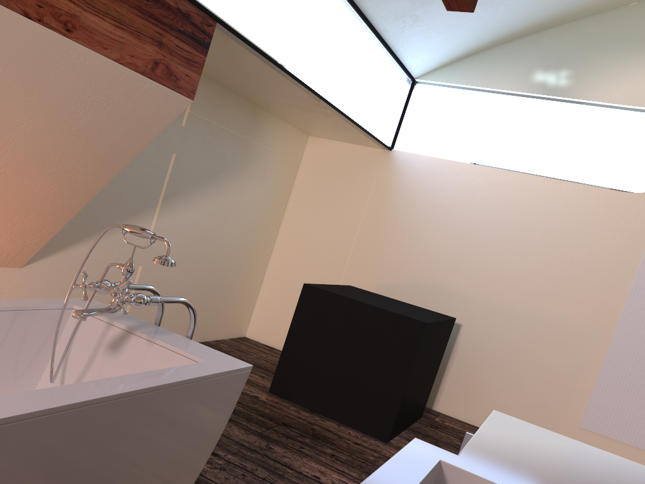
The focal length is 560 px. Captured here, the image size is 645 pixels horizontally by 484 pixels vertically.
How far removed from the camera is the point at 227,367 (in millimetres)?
1782

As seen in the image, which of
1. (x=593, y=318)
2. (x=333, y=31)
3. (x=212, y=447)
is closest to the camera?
(x=212, y=447)

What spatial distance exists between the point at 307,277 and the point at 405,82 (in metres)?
1.84

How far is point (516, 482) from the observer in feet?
2.95

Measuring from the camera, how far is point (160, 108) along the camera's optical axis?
8.00 feet

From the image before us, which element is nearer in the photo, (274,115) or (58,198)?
(58,198)

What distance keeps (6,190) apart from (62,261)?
0.82 metres

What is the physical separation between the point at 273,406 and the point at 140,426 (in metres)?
2.10

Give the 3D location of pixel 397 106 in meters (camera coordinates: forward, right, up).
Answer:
(4.62, 0.62, 1.31)

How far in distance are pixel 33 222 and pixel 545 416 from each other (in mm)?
3544

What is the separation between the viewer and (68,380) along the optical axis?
6.44ft

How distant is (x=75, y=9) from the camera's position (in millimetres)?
1911

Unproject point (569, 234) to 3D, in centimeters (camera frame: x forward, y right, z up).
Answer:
(403, 178, 22)

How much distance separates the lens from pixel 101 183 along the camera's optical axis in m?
2.66

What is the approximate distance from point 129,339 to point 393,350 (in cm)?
185

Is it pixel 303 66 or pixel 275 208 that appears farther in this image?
pixel 275 208

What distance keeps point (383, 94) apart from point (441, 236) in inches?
46.8

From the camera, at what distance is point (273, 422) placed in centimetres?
325

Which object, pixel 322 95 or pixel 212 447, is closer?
pixel 212 447

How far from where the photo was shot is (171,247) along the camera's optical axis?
387 cm

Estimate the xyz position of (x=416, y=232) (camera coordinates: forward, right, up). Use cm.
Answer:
(452, 76, 25)

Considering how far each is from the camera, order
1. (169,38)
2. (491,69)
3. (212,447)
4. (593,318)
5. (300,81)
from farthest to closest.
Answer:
1. (491,69)
2. (593,318)
3. (300,81)
4. (169,38)
5. (212,447)

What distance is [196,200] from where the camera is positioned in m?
3.95
